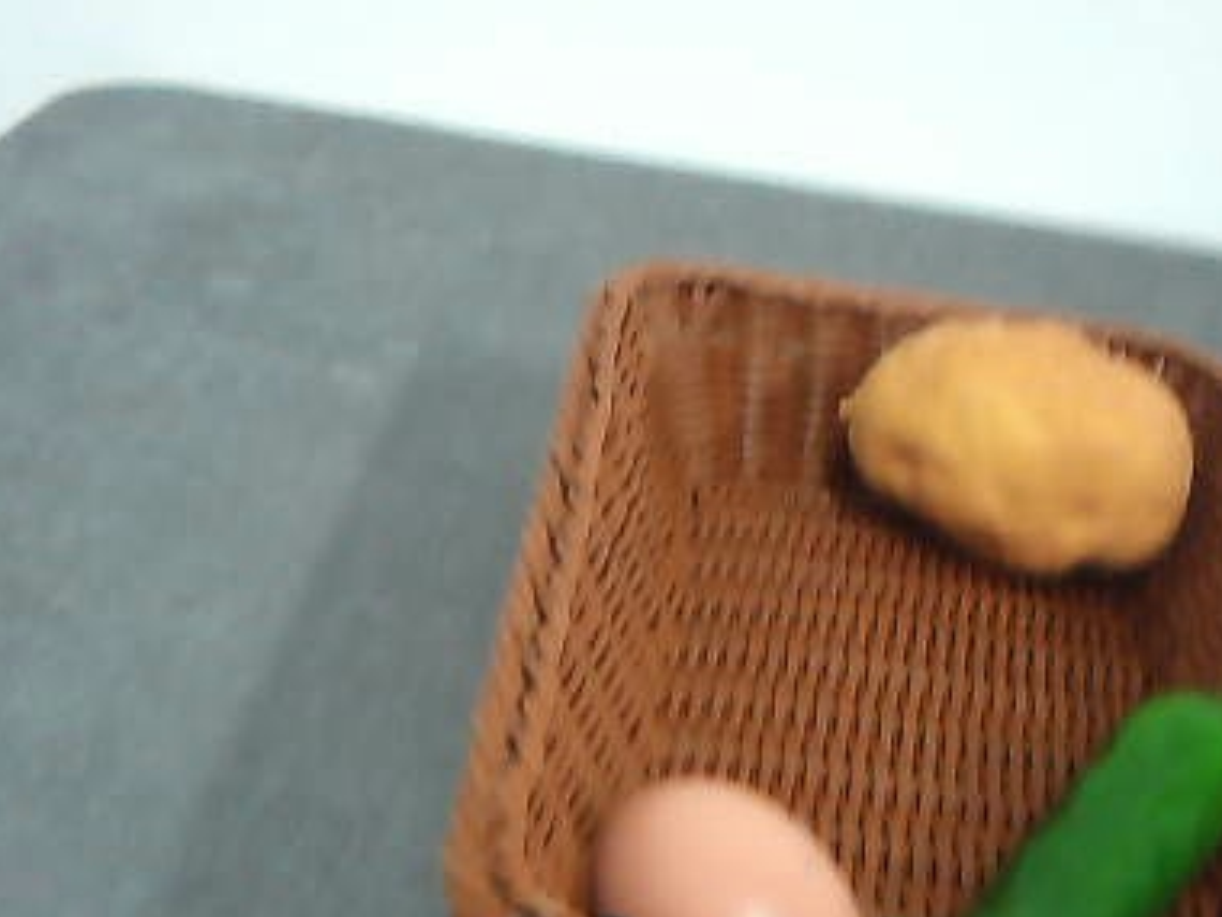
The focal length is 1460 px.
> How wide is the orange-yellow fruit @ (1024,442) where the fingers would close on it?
Something like 9.4cm.
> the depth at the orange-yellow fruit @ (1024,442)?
Around 38.5cm.
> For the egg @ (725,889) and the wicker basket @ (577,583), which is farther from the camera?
That would be the wicker basket.
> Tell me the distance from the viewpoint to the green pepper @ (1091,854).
The depth is 28.7cm.
